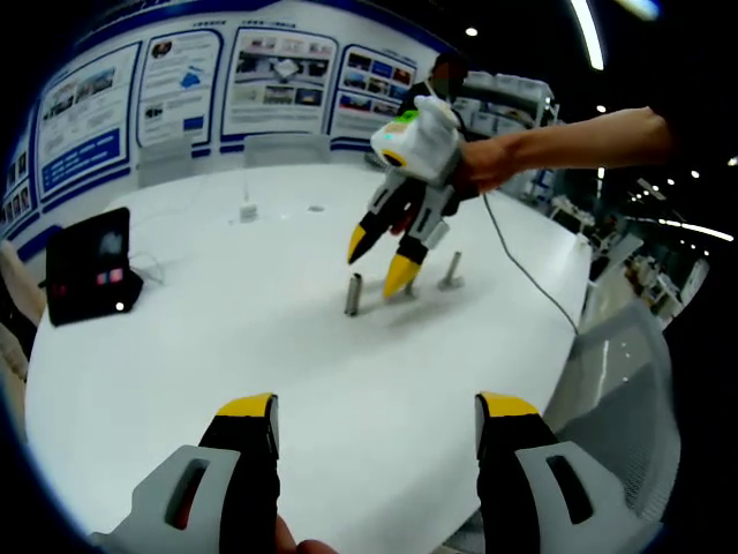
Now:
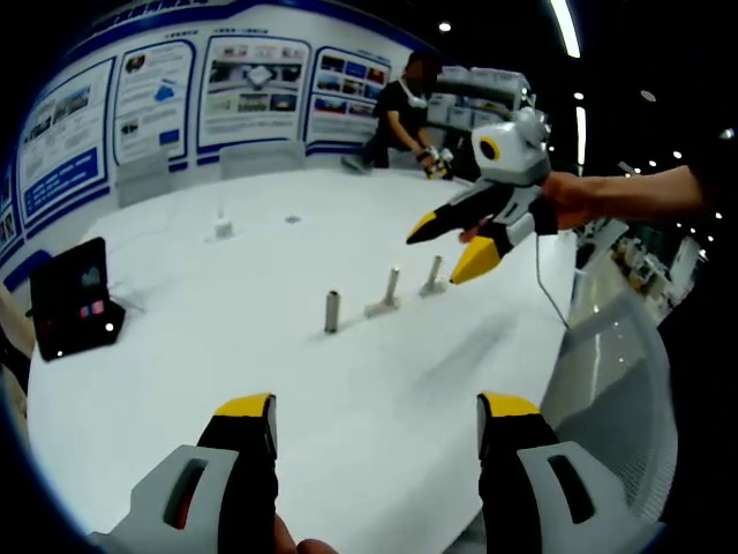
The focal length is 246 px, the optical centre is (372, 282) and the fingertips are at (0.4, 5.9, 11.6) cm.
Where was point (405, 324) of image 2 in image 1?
[423, 314]
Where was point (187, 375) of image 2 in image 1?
[201, 350]
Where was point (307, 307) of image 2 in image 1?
[325, 291]
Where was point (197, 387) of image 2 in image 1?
[211, 362]
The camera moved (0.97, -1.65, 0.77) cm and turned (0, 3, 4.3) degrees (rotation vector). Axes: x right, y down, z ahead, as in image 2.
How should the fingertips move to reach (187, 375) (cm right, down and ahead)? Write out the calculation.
Match in image 1: (201, 350)
Lens distortion: too large to triangulate
Depth ≈ 19.7 cm
Right of the camera ≈ -20.3 cm
Down from the camera ≈ 10.1 cm
Offset = (right, down, depth) − fingertips = (-20.3, 10.1, 19.7) − (0.4, 5.9, 11.6) = (-20.7, 4.2, 8.1) cm
If I closed now, would that point be between the fingertips? no
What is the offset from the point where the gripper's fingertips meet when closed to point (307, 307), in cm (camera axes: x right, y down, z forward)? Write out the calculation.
Match in image 1: (325, 291)
Lens distortion: too large to triangulate
Depth ≈ 32.1 cm
Right of the camera ≈ -8.8 cm
Down from the camera ≈ 3.3 cm
Offset = (right, down, depth) − fingertips = (-8.8, 3.3, 32.1) − (0.4, 5.9, 11.6) = (-9.2, -2.6, 20.5) cm
If I closed now, would that point be between the fingertips? no
